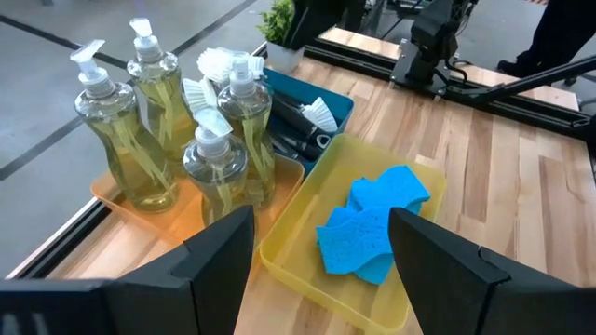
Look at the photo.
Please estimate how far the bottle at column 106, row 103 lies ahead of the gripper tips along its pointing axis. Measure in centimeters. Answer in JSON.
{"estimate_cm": 23.8}

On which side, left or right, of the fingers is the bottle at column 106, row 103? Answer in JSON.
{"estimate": "left"}

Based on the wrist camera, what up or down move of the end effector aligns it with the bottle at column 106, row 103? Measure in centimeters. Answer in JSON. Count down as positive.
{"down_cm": -1.1}

